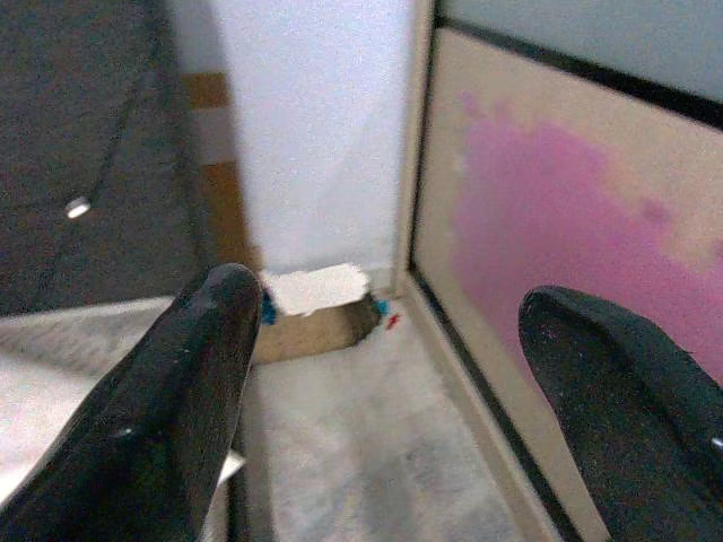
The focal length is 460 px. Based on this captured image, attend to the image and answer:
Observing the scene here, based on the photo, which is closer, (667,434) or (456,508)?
(667,434)

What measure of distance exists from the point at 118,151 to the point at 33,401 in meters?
0.298

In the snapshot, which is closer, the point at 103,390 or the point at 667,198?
the point at 103,390

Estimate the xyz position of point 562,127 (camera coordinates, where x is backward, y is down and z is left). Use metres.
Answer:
(-0.571, -0.185, -0.247)

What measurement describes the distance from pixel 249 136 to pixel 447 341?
0.607 metres

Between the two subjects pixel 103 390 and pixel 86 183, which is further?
pixel 86 183

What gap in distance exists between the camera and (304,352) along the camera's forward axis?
101.9 cm

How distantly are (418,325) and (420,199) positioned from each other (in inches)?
12.11

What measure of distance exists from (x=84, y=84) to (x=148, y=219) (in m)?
0.173

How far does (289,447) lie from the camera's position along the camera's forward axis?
0.870 m

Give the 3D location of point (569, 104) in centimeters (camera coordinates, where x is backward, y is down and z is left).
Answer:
(-55.3, -20.7, -24.9)

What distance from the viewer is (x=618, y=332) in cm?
7.1

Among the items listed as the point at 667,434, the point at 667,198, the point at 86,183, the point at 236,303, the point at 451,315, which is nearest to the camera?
the point at 667,434

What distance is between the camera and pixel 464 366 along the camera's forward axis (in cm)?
93.5

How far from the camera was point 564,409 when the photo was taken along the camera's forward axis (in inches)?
3.41

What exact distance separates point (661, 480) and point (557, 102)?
0.603m

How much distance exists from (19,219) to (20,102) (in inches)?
5.80

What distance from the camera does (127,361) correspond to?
0.212 ft

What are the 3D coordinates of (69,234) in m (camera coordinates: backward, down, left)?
(-0.585, -0.051, 0.384)

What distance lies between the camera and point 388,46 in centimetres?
93.6

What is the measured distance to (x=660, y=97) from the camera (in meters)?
0.442

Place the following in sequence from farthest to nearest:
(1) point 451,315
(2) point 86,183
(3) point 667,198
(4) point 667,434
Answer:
(1) point 451,315, (2) point 86,183, (3) point 667,198, (4) point 667,434

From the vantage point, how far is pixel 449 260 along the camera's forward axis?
3.119 feet
